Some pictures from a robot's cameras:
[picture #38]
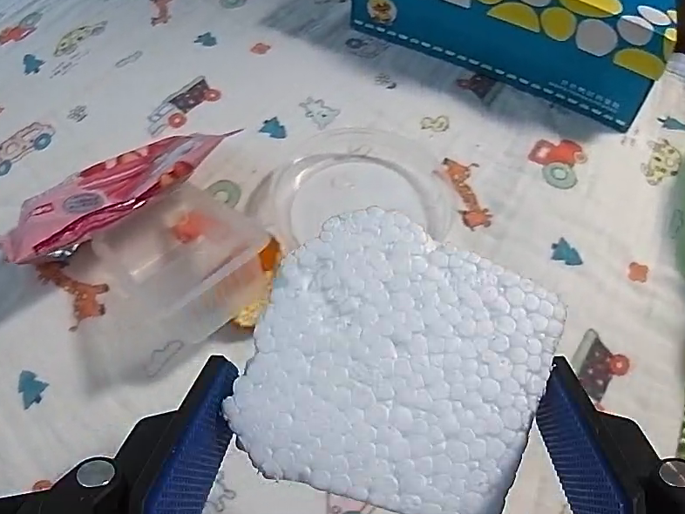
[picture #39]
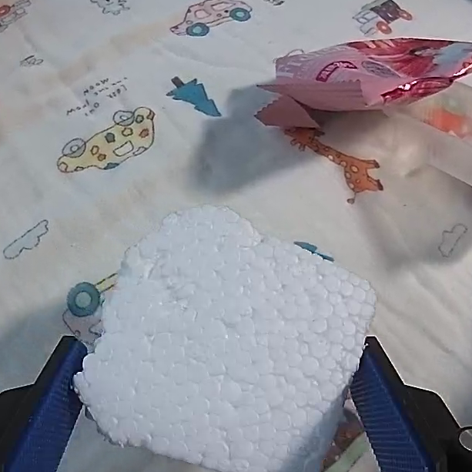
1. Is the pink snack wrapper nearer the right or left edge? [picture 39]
right
